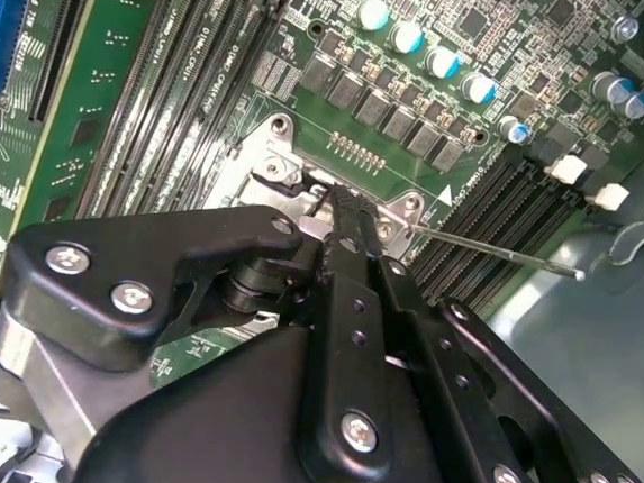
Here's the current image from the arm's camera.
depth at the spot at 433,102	148 millimetres.
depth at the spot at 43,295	63 millimetres.
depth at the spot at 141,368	70 millimetres.
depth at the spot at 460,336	113 millimetres.
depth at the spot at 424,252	176 millimetres.
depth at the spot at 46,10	131 millimetres.
